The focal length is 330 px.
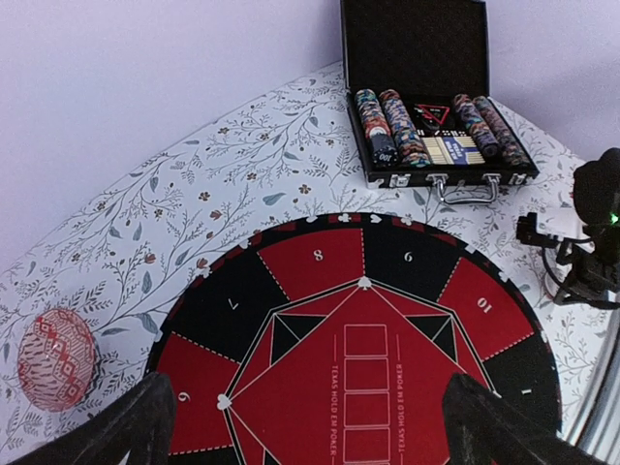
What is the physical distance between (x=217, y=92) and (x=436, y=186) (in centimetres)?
38.5

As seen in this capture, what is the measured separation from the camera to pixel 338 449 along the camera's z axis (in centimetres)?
26.9

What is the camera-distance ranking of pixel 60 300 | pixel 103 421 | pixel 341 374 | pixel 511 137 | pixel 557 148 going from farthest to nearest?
pixel 557 148 > pixel 511 137 > pixel 60 300 > pixel 341 374 > pixel 103 421

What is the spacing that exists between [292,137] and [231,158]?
10.4 centimetres

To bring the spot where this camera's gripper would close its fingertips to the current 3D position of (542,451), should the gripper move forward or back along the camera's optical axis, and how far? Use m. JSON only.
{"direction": "back", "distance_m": 0.048}

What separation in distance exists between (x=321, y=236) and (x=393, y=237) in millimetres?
92

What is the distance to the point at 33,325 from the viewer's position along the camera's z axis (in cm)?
27.7

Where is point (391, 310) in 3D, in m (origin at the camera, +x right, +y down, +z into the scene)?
(0.094, 0.091, 0.352)

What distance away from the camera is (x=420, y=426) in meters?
0.278

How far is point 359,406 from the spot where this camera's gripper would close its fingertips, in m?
0.241

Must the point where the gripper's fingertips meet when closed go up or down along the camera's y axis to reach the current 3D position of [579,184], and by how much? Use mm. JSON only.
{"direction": "up", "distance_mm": 91}

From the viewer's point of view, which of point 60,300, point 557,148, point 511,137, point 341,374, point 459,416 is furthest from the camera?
point 557,148

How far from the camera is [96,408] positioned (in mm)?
281

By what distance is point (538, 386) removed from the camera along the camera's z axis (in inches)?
11.35

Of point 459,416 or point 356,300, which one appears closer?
point 459,416

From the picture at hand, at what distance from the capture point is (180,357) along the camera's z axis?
1.050 ft

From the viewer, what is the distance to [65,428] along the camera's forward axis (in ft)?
0.857

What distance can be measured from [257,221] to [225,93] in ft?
0.854

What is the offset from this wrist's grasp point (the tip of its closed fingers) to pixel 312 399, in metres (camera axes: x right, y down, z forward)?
(0.005, 0.118, 0.205)

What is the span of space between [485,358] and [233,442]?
0.926ft

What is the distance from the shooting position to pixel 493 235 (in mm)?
409

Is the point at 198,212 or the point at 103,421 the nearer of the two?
the point at 103,421

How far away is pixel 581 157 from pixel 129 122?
2.871 feet

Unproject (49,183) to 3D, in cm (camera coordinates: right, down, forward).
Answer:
(-37.4, -6.6, 37.7)

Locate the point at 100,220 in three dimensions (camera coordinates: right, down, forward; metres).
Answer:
(-0.309, -0.012, 0.427)

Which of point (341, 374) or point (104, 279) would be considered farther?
point (104, 279)

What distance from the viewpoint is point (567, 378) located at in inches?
11.41
